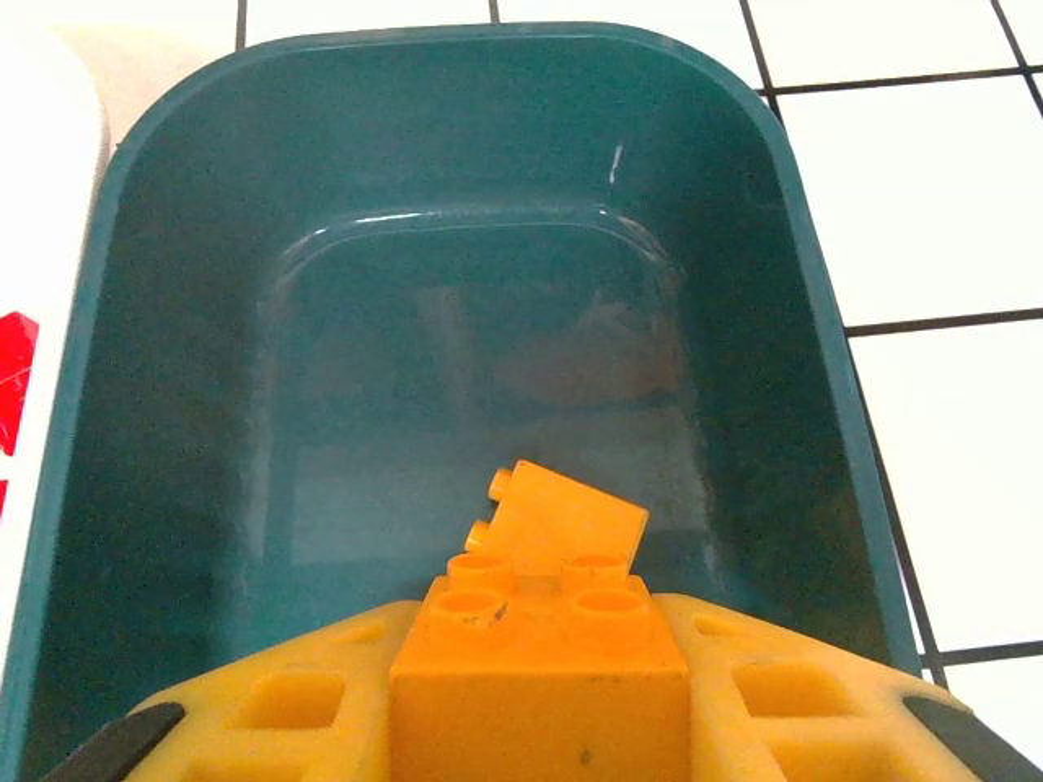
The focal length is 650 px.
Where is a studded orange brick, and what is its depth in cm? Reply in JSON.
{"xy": [538, 644], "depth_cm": 6.8}
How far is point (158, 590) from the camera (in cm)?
15.0
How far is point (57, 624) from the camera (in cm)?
12.1
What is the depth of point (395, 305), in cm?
20.8
